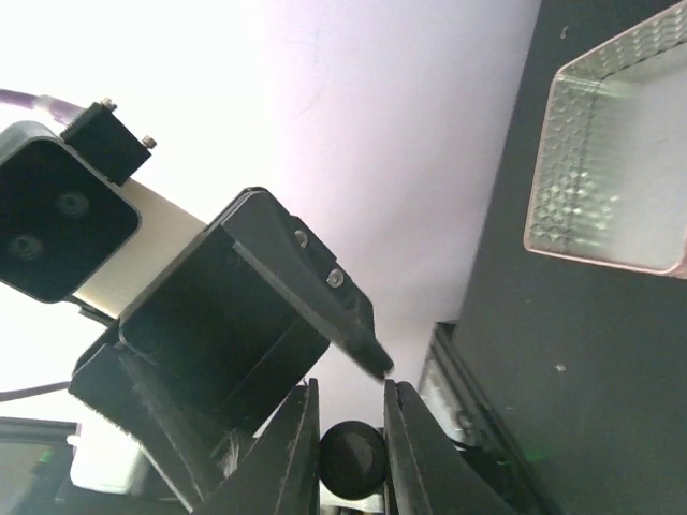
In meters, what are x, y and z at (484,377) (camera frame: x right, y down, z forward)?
(0.190, 0.155, 0.548)

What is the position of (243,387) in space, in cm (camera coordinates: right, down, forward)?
(-3.7, 5.0, 16.1)

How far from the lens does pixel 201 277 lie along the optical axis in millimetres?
147

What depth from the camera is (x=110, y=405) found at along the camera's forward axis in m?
0.122

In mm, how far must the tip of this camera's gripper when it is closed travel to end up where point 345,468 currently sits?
17

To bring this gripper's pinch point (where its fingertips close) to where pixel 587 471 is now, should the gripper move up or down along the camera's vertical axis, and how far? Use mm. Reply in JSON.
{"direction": "down", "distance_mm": 146}

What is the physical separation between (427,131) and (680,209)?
15.86 inches

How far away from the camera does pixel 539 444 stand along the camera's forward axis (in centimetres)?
41.6

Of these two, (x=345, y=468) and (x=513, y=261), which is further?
(x=513, y=261)

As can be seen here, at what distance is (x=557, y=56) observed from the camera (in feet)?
1.576

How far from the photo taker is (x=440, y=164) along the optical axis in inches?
26.18

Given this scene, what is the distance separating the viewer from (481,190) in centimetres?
68.1

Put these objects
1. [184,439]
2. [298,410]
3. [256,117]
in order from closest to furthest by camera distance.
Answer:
1. [298,410]
2. [184,439]
3. [256,117]

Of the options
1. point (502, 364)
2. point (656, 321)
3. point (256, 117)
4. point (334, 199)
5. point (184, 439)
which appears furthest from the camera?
point (334, 199)

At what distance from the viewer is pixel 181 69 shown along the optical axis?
599 millimetres

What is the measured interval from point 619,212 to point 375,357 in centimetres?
34.0

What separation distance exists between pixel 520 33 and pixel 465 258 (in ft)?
1.147

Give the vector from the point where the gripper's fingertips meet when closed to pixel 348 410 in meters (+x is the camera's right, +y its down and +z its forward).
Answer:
(0.015, 0.255, 0.702)

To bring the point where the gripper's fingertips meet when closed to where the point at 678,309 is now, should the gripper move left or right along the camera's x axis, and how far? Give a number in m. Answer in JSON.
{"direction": "right", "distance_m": 0.232}

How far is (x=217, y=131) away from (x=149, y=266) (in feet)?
1.676

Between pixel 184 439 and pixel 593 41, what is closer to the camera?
pixel 184 439

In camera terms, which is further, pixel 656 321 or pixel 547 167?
pixel 547 167

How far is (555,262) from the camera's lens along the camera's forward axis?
43.2cm

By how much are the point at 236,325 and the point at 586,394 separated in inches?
13.38

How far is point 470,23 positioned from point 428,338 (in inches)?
20.16

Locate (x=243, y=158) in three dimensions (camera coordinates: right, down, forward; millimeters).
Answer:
(-147, -154, 643)

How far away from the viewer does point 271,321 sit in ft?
0.527
